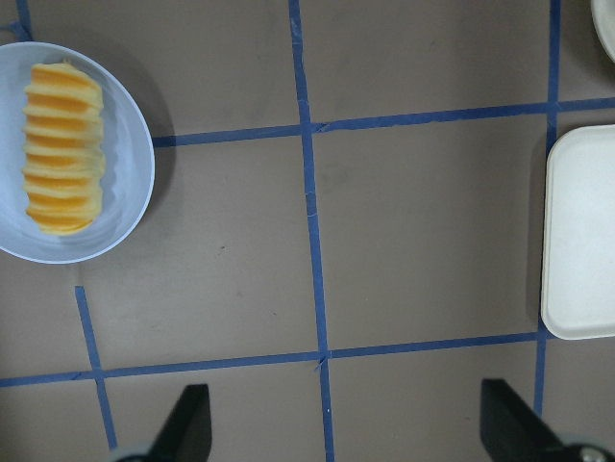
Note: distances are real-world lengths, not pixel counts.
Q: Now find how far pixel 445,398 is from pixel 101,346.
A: 383 mm
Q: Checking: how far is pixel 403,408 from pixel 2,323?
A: 443 mm
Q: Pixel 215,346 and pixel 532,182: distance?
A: 369 mm
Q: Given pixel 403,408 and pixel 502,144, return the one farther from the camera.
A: Pixel 403,408
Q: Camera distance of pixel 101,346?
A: 477 mm
